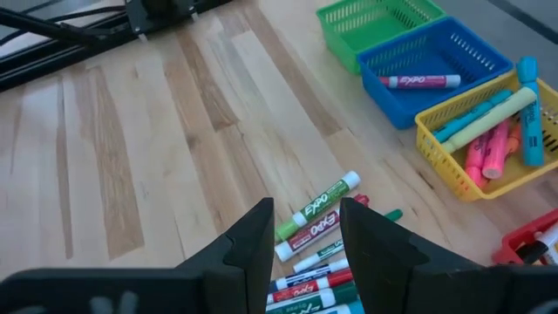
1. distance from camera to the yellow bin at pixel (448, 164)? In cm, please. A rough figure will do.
Roughly 30 cm.
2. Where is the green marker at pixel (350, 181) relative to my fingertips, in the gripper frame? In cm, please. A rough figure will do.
You'd move 7 cm right, 9 cm down and 21 cm forward.
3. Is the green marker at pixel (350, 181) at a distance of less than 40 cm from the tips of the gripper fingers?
yes
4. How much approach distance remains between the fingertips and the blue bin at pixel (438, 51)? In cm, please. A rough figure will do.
That'd be 35 cm.
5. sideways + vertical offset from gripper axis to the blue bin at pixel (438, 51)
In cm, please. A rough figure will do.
Aligning the claw with the blue bin at pixel (438, 51) in the end effector's frame takes 22 cm right and 6 cm up.
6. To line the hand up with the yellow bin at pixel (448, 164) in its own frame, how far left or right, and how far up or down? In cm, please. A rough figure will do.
To line the gripper up with the yellow bin at pixel (448, 164) in its own frame, it should move 17 cm right and 6 cm down.
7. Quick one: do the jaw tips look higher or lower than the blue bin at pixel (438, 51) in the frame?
In the frame, the jaw tips appear lower than the blue bin at pixel (438, 51).
